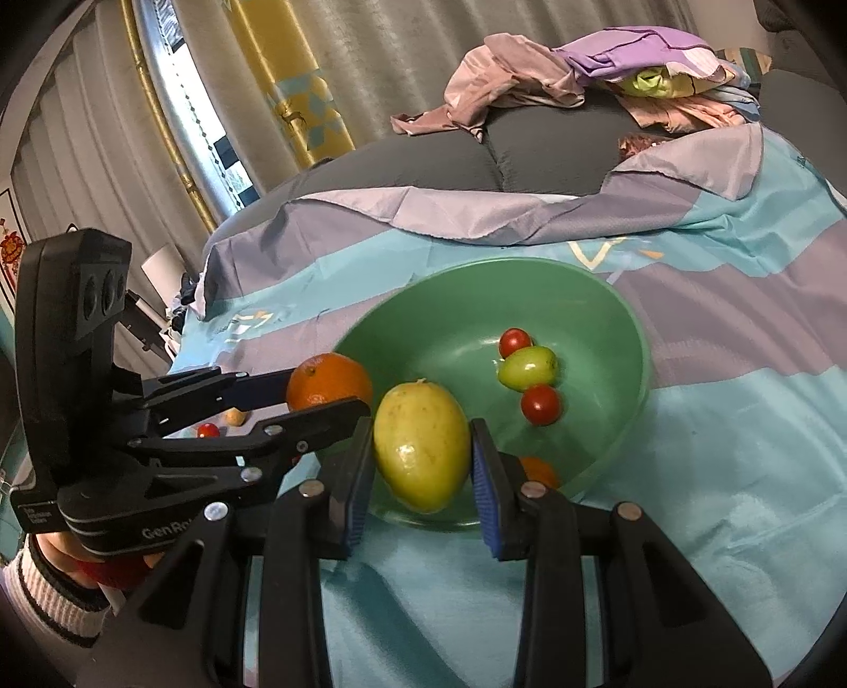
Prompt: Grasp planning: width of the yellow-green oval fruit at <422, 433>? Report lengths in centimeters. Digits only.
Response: 3.1

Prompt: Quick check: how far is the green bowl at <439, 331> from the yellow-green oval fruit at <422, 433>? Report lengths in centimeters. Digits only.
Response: 18.9

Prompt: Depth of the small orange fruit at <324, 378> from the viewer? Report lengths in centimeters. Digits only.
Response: 14.7

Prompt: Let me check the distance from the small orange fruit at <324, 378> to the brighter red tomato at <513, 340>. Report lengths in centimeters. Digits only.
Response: 15.7

